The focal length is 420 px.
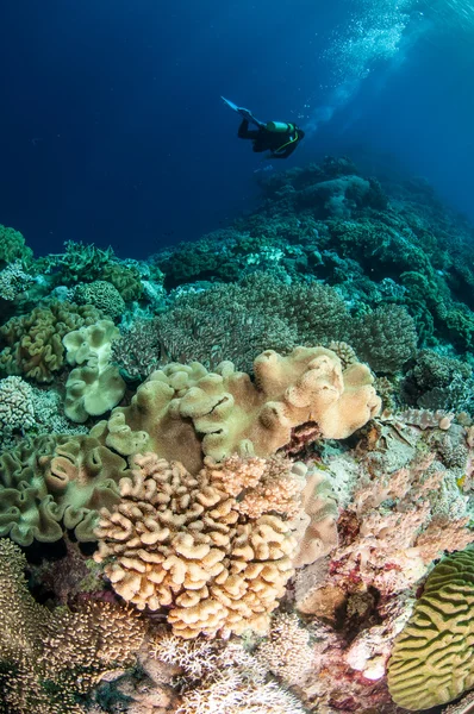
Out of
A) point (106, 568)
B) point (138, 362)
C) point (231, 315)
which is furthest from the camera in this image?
point (231, 315)

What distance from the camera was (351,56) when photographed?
261 feet

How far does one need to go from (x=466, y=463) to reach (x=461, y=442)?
0.26m

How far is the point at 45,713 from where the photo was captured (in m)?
2.58

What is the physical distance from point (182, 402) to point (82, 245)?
5.29 m

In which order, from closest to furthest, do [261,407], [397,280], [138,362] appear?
1. [261,407]
2. [138,362]
3. [397,280]

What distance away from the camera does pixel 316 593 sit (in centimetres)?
343

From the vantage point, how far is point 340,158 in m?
27.5

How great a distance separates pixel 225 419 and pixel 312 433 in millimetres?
735

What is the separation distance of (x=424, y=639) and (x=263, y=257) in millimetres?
9653

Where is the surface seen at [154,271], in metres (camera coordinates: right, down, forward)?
(-1.89, -1.95, 9.52)

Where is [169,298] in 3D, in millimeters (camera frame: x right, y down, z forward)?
(-1306, -1144, 8078)

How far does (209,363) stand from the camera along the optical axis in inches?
167

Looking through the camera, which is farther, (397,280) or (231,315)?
(397,280)

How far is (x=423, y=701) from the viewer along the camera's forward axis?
3.43 meters

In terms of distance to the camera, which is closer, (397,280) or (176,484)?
(176,484)

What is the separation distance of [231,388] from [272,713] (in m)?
2.21

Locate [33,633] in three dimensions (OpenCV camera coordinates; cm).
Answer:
(-127, 173, 260)

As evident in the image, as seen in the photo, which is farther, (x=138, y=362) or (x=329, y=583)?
(x=138, y=362)

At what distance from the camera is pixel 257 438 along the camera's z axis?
3178 millimetres

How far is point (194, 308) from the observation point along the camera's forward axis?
5.36 metres

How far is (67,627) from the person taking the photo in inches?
98.7

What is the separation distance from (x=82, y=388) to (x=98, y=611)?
2.30m
